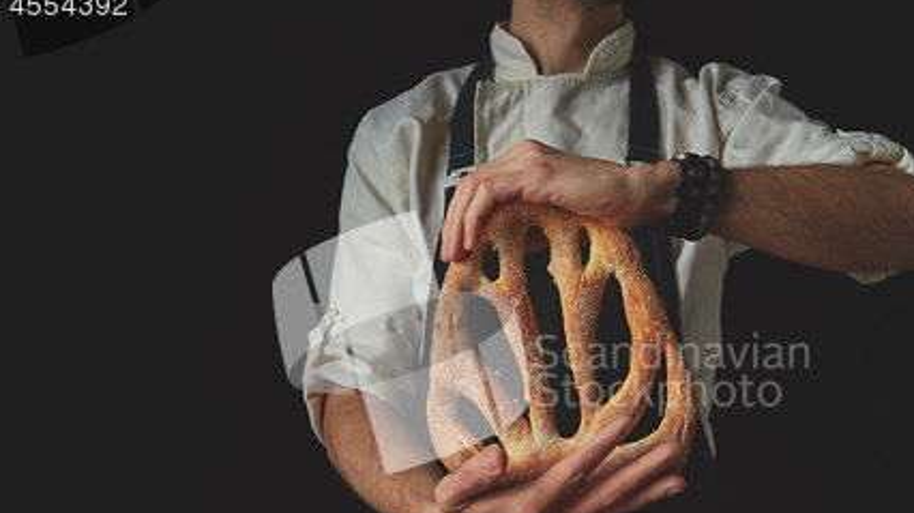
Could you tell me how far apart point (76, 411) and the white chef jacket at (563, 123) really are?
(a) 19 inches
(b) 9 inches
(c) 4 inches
(a)
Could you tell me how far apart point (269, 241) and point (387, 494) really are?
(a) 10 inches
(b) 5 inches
(a)
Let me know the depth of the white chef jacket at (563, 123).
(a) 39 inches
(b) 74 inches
(a)
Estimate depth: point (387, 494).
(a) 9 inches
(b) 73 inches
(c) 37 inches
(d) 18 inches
(c)
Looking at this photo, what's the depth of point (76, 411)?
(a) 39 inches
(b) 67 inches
(a)
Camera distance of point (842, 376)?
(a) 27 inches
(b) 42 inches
(b)
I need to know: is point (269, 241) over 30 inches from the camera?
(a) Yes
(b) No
(a)
